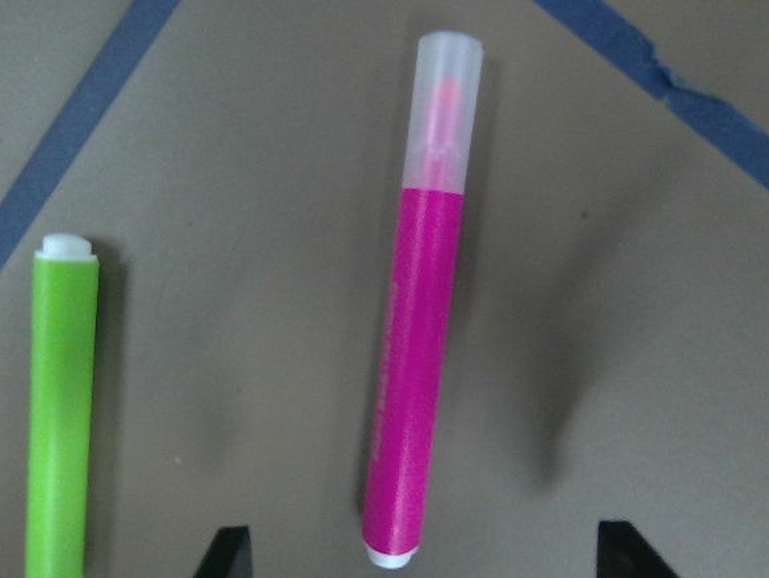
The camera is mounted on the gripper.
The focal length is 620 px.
> From the camera, which is not to the right of the other, the magenta-pink marker pen located at x=447, y=72 or the green marker pen located at x=63, y=265?
The green marker pen.
> Tapping the green marker pen located at x=63, y=265 on its right edge sends it which way, away from the centre or toward the centre of the image?
Away from the centre.
